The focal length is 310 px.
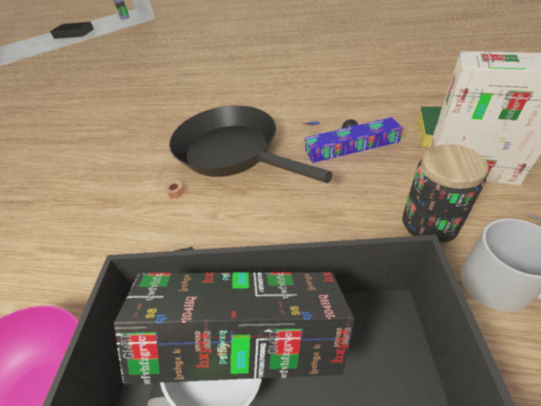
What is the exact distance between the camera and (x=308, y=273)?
1.119ft

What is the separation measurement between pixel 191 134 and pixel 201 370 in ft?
1.904

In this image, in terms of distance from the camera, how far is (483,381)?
0.903ft

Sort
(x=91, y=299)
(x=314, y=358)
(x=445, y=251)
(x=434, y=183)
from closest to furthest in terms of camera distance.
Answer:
1. (x=314, y=358)
2. (x=91, y=299)
3. (x=434, y=183)
4. (x=445, y=251)

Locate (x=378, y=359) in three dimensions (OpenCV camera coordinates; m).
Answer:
(0.133, 0.192, 0.386)

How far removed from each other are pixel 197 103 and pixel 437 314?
0.788 metres

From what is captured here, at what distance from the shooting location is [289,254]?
0.379 metres

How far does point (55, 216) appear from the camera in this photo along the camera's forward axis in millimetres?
629

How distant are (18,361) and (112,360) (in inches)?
6.27

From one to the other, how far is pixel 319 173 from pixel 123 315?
366 millimetres

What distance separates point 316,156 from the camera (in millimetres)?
651

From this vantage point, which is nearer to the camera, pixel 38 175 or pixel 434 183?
pixel 434 183

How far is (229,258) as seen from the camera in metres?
0.386

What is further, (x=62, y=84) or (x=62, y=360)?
(x=62, y=84)

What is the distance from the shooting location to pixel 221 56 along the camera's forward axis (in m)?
1.125

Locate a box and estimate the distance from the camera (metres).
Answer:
(352, 139), 0.643 metres

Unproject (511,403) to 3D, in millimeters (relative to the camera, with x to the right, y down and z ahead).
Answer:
(190, 158, 247)

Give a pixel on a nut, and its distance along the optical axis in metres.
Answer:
(174, 189), 0.647 metres

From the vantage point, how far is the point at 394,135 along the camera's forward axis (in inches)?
26.07
